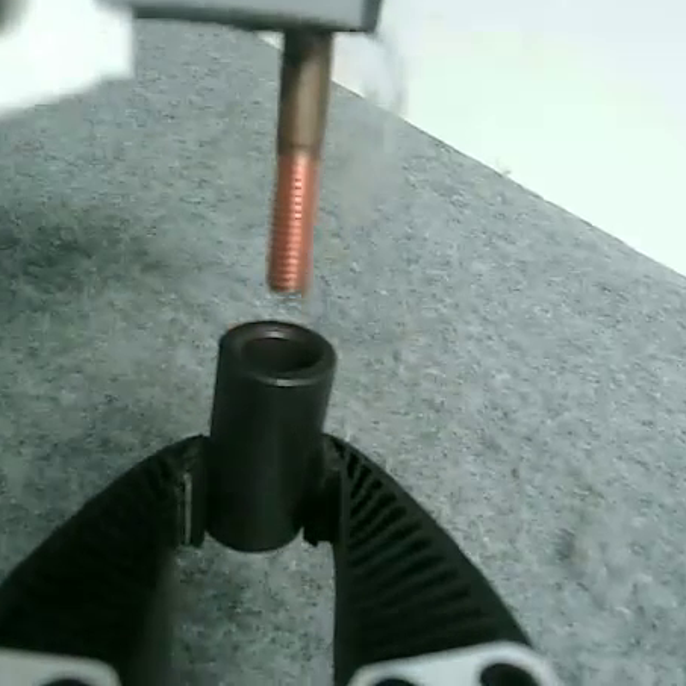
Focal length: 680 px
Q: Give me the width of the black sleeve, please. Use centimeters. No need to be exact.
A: 2 centimetres
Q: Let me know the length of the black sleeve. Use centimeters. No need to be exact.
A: 4 centimetres
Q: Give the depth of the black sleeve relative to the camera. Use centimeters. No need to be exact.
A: 11 centimetres
